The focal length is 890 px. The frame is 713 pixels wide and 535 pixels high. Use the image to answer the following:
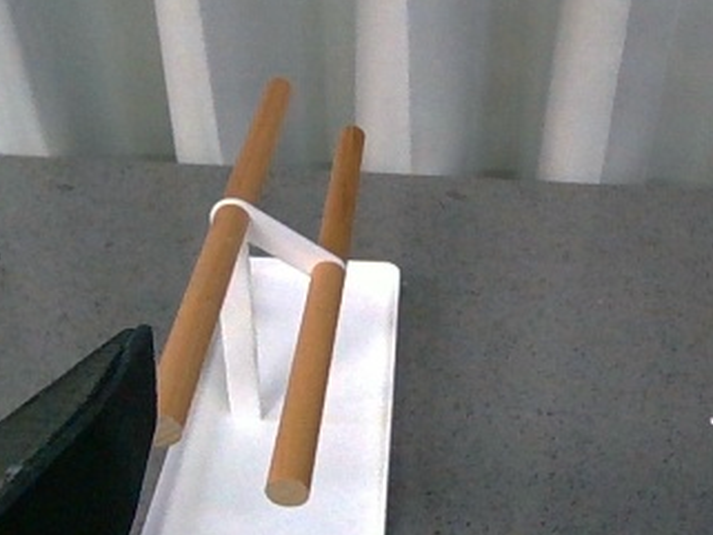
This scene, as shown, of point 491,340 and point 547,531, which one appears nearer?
point 547,531

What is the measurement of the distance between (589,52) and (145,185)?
33.4cm

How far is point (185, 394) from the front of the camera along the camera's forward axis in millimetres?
304

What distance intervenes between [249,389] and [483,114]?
314 mm

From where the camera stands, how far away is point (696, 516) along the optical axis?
0.427 metres

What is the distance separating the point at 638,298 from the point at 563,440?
5.32 inches

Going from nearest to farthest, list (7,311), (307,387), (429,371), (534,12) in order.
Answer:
(307,387), (429,371), (7,311), (534,12)

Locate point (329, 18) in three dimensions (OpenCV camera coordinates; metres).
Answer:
(-0.019, -0.184, 0.647)

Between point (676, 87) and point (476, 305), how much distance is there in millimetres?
243

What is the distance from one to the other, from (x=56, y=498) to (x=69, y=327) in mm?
477

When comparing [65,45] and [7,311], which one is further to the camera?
[65,45]

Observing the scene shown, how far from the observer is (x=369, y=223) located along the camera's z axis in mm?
631

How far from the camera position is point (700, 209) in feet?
2.112

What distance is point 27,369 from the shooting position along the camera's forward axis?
1.677ft

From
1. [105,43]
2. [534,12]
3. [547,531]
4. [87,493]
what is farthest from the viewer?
[105,43]

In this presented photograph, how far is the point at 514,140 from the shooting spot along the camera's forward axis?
692mm

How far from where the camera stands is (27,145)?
27.19 inches

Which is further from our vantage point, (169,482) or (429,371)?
(429,371)

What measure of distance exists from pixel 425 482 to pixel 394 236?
21.3 centimetres

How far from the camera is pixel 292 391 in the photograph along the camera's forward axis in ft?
1.103

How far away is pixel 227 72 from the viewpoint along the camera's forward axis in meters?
0.635

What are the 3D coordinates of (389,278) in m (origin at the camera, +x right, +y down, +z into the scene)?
(0.022, 0.006, 0.565)

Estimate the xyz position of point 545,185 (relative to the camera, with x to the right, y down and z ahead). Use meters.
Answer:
(0.145, -0.063, 0.667)
